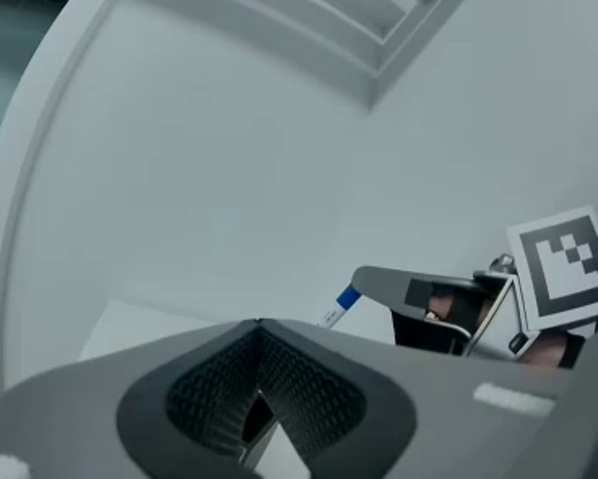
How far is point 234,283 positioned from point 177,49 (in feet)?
2.208

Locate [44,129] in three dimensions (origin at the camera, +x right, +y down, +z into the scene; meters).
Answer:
(-0.612, -0.251, 0.367)

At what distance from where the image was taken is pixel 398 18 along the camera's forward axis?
2.384 ft

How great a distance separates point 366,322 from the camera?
2.082ft

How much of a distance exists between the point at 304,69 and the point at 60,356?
3.678 ft

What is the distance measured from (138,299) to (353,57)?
1.047 m

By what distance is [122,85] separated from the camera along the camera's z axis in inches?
17.53

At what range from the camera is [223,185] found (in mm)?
610

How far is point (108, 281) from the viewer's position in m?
0.509

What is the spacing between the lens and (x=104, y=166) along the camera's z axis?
0.465 metres

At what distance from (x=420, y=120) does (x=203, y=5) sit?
2.380 feet

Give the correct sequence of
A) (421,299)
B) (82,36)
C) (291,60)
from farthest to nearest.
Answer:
(291,60)
(82,36)
(421,299)

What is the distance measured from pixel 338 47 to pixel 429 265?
2.510 ft

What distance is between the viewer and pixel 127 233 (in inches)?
20.33

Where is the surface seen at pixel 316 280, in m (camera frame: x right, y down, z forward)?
(0.055, 0.129, 0.783)

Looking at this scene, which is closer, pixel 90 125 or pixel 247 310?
pixel 90 125

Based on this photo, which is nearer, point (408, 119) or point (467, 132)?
point (467, 132)

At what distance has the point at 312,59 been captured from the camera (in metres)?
0.674

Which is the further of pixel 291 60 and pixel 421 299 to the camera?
pixel 291 60

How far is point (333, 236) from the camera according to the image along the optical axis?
792 mm

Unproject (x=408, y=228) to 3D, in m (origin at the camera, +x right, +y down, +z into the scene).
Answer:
(0.277, -0.024, 0.604)

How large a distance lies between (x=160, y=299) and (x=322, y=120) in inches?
27.84

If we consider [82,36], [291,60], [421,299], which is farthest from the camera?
[291,60]
